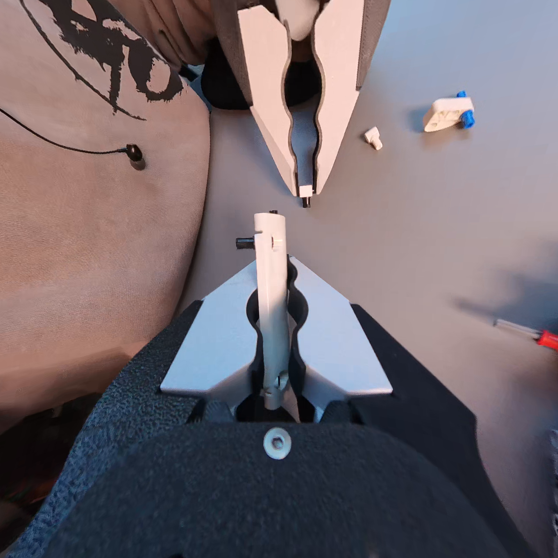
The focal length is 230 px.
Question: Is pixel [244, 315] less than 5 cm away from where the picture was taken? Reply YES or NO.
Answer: NO

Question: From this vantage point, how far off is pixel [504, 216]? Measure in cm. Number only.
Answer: 12.8

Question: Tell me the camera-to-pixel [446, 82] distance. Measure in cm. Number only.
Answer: 15.4

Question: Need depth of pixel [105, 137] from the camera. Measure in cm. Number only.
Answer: 20.0

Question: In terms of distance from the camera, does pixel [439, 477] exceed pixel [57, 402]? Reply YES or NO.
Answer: NO

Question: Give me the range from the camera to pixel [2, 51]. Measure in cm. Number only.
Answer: 15.9

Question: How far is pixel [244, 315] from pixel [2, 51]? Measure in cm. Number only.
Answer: 25.2

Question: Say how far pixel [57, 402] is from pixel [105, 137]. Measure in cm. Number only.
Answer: 23.9

